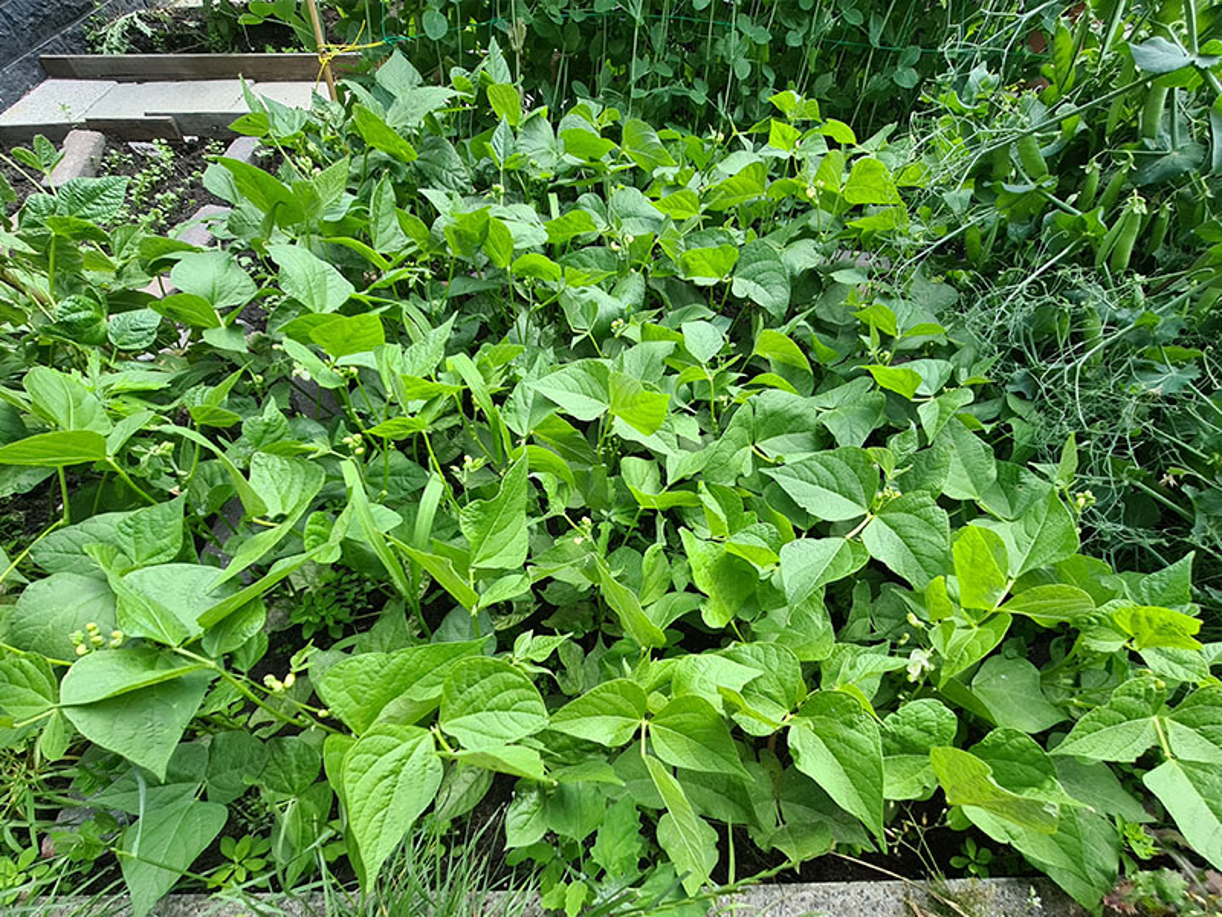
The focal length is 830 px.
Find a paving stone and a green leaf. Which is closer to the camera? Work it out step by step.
Paving stone: pixel (170, 100), depth ≈ 177.4 cm
Green leaf: pixel (391, 682), depth ≈ 64.0 cm
Compare the depths: 64.0 < 177.4
Closer: green leaf
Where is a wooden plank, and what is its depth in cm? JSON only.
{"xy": [191, 66], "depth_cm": 186.5}
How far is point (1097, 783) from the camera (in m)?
0.741
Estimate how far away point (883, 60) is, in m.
1.509
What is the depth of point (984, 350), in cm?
96.5
